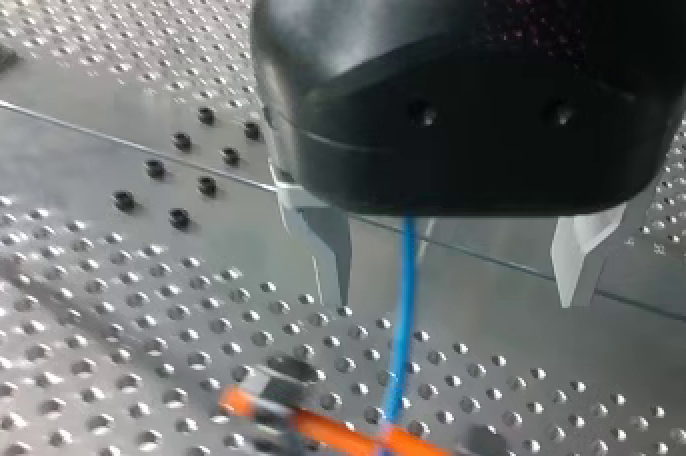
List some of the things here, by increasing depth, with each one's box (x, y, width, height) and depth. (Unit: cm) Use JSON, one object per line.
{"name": "black screw", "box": [168, 208, 22, 22], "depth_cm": 31.4}
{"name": "black screw", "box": [112, 190, 24, 22], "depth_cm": 31.5}
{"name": "black screw", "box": [198, 176, 20, 20], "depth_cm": 33.5}
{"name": "black screw", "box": [146, 160, 20, 20], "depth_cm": 33.6}
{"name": "black screw", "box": [222, 148, 18, 18], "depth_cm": 35.7}
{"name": "black screw", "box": [172, 132, 20, 20], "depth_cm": 35.7}
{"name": "black screw", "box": [198, 106, 18, 20], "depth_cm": 37.9}
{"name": "black screw", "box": [244, 122, 16, 18], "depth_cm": 38.0}

